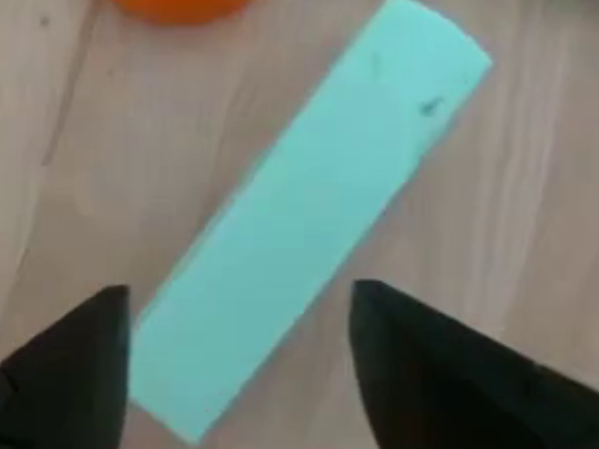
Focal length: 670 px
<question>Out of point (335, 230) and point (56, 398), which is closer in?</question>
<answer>That would be point (56, 398).</answer>
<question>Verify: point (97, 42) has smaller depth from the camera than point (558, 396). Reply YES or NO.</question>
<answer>NO</answer>
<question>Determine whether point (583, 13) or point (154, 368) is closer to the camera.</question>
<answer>Point (154, 368) sits closer.</answer>
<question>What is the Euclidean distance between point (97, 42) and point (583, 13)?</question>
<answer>Around 146 mm, point to point.</answer>
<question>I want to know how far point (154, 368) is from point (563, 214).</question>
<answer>I'd say 126 mm.</answer>
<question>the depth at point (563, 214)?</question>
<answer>Point (563, 214) sits about 207 mm away.</answer>
